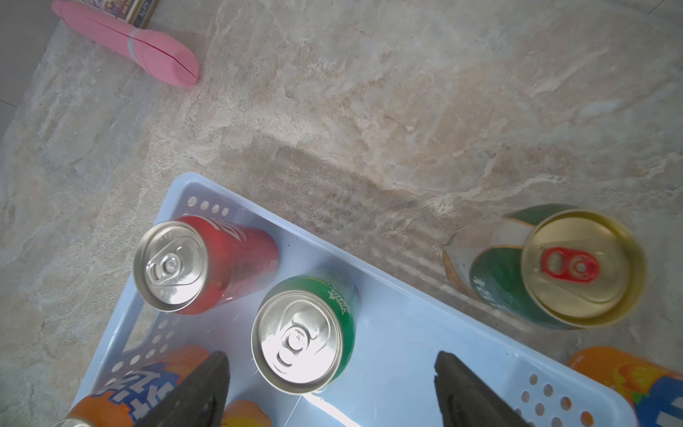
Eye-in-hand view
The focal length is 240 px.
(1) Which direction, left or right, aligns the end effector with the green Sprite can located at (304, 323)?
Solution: From what I can see, left.
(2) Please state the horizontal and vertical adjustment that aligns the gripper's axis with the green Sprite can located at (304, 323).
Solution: It's 0.6 in to the left and 0.9 in down.
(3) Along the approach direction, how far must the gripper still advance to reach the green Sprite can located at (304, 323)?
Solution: About 1.5 in, forward only.
